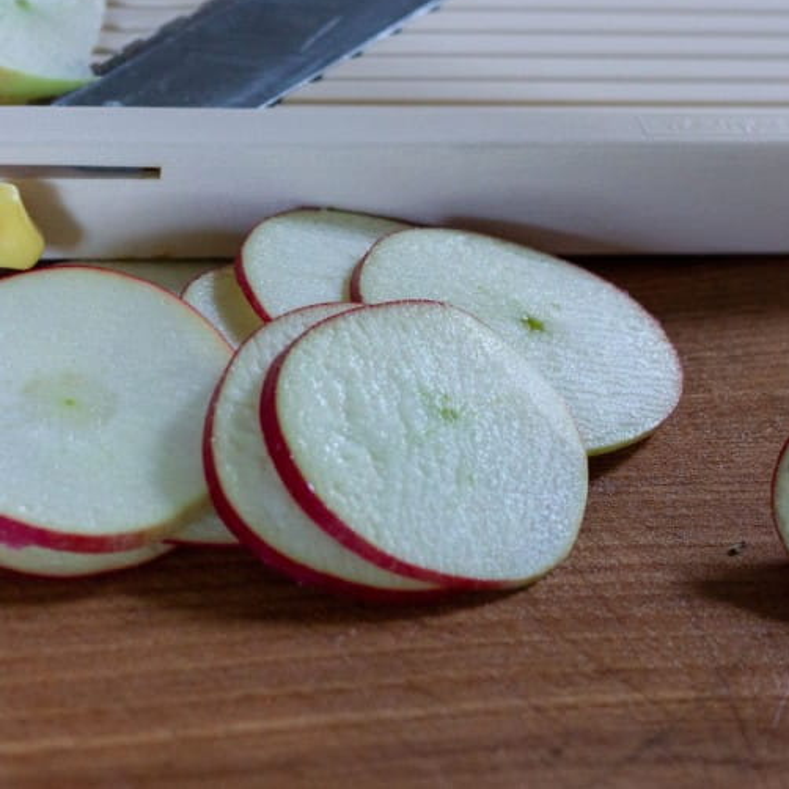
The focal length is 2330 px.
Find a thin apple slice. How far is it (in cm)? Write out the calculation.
Pixel: (428, 445)
Edges: (280, 357), (576, 536)
Size in the image = √((576 - 280)² + (536 - 357)²) = 346 px
Actual size ≈ 6.1 cm
Distance = focal length × actual size / size in the image = 2330 × 6.1 / 346 = 41.1 cm
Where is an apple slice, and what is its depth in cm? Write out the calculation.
Pixel: (541, 322)
Edges: (384, 238), (676, 401)
Size in the image = √((676 - 384)² + (401 - 238)²) = 334 px
Actual size ≈ 6.5 cm
Distance = focal length × actual size / size in the image = 2330 × 6.5 / 334 = 45.3 cm
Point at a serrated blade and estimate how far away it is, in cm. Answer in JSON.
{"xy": [277, 32], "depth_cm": 50.8}
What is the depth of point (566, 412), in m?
0.430
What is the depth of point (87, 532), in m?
0.397
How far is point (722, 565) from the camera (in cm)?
41.9
